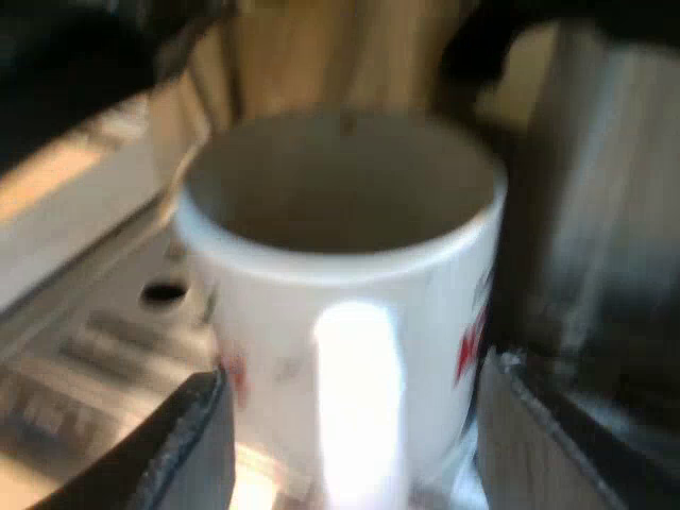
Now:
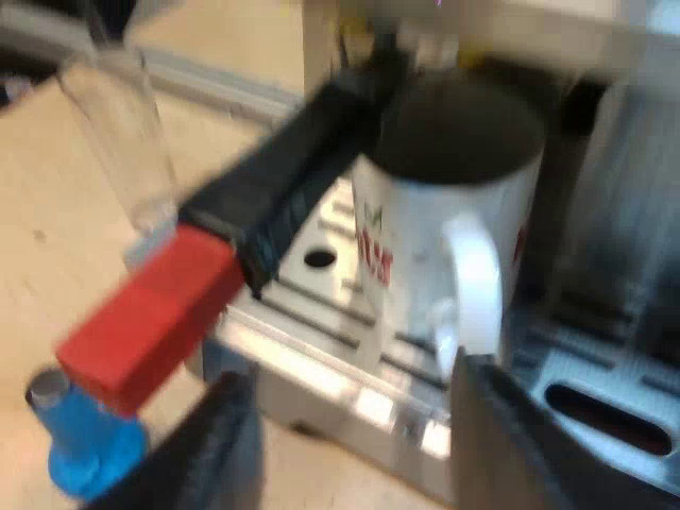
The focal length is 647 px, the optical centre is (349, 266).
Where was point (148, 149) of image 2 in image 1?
out of view
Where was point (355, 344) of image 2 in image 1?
hidden
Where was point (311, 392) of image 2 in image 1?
hidden
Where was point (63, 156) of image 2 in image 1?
out of view
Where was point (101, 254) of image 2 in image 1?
out of view
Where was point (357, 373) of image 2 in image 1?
hidden
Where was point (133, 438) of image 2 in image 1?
out of view
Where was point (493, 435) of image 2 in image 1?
on the gripper
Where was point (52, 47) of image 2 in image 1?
out of view
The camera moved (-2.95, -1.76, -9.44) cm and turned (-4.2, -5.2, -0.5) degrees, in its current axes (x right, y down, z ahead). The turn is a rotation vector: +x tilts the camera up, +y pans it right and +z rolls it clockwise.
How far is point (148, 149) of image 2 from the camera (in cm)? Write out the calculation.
In image 1: out of view, so can't triangulate
Depth: about 43.2 cm
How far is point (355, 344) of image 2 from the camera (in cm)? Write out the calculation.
In image 1: hidden, so can't triangulate
Depth: about 32.7 cm
